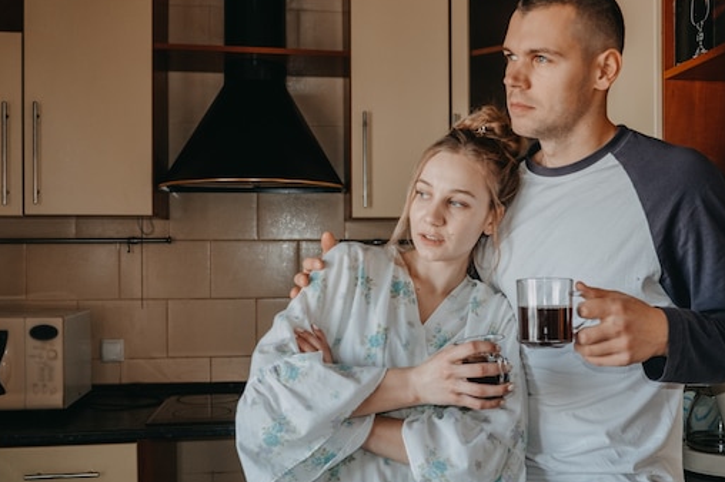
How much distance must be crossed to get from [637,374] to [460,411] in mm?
353

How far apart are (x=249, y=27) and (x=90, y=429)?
1.45m

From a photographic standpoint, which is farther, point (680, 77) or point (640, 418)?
point (680, 77)

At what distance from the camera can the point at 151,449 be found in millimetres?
2558

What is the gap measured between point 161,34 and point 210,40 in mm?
212

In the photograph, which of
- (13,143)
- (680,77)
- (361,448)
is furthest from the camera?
(13,143)

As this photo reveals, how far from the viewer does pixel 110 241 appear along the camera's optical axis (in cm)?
301

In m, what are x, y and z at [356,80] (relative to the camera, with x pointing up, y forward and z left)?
(0.56, 2.79, 0.02)

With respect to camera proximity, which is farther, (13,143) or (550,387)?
(13,143)

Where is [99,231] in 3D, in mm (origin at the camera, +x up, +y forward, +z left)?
(35, 3029, 992)

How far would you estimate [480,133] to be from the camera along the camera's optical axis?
148 centimetres

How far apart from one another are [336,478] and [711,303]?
0.67 m

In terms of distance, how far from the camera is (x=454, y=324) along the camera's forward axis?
4.67ft

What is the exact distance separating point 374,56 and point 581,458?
178cm

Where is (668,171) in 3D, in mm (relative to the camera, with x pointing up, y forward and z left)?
(120, 1387, -530)

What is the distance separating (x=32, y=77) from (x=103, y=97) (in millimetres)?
238

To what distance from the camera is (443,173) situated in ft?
4.55

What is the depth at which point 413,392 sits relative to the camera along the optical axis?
125 cm

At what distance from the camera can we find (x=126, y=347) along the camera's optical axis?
304cm

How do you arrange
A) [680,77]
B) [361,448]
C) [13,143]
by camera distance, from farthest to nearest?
[13,143], [680,77], [361,448]

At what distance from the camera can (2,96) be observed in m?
2.66

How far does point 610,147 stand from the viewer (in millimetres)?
1482

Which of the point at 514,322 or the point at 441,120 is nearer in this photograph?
the point at 514,322
